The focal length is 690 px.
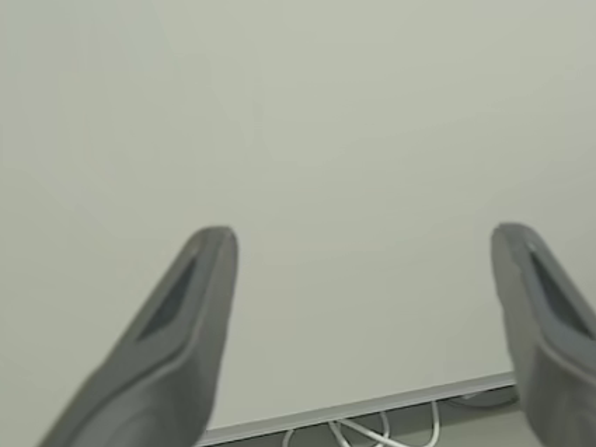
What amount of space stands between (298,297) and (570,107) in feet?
1.170

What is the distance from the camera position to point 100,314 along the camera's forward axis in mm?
726

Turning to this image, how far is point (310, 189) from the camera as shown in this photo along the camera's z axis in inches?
27.58

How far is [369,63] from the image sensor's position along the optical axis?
25.85 inches

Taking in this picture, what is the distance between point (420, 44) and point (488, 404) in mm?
499

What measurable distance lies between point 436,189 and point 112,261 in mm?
336

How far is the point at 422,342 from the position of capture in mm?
793

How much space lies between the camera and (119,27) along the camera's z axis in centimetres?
61.8

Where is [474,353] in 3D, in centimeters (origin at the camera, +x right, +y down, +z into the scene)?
(21.3, 15.6, 81.1)

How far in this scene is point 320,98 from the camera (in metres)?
0.664

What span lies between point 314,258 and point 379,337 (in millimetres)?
129

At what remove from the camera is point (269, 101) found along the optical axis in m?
0.660

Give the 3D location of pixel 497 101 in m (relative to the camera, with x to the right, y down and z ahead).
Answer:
(0.207, -0.127, 0.688)

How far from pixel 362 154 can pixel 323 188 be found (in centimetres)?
5.3

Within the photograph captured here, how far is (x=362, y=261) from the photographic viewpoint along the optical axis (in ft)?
2.430

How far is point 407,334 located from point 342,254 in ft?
0.435

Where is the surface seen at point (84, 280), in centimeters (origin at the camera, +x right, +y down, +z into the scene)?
(-20.6, 5.6, 70.8)

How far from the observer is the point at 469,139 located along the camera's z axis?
2.295 feet
